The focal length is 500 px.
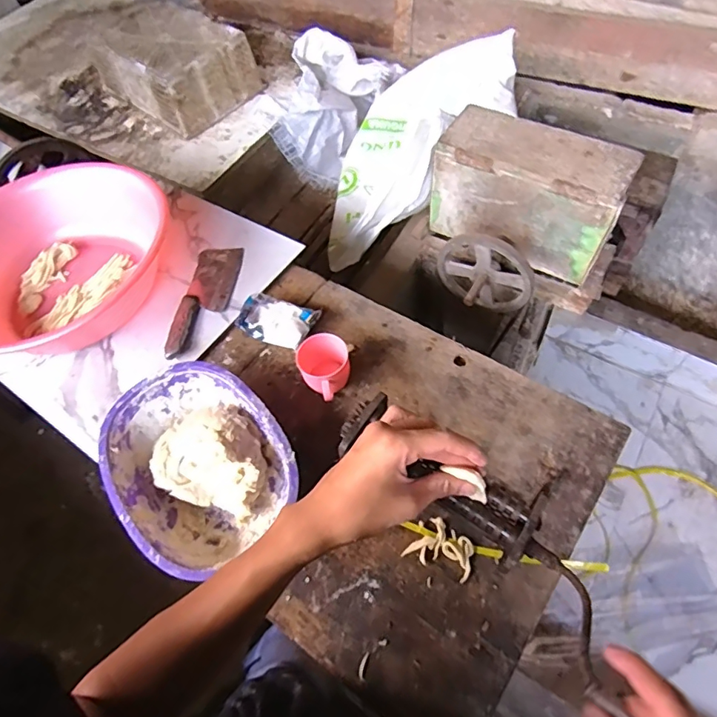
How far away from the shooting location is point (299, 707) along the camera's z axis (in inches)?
19.87

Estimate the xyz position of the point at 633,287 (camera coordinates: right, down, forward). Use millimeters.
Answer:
(1061, -276, 1940)

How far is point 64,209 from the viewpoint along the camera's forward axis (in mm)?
963

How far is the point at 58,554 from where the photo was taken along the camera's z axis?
1498 mm

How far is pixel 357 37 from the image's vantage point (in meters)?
1.708

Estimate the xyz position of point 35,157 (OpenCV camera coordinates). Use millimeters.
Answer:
(-646, -402, 1005)

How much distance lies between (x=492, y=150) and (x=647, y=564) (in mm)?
1162

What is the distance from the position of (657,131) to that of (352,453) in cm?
158.2

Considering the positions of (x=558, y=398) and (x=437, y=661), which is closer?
(x=437, y=661)

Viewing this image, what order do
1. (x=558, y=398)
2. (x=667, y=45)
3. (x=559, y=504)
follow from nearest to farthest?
(x=559, y=504) < (x=558, y=398) < (x=667, y=45)

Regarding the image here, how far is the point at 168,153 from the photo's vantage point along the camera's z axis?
4.880 feet

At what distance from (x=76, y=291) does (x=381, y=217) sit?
0.666 m

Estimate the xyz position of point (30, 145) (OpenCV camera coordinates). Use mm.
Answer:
(-650, -422, 997)

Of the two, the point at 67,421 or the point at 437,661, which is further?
the point at 67,421

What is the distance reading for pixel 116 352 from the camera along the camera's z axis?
0.831 metres

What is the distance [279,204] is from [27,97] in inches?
42.61

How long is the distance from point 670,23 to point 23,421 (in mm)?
2202

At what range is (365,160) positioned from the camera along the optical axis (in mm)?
1390

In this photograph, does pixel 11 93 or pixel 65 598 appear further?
pixel 11 93

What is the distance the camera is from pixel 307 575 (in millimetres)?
630

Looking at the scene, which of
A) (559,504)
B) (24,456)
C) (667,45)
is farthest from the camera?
(24,456)

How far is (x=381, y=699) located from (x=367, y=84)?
5.115 feet

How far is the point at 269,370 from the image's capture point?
0.805 meters
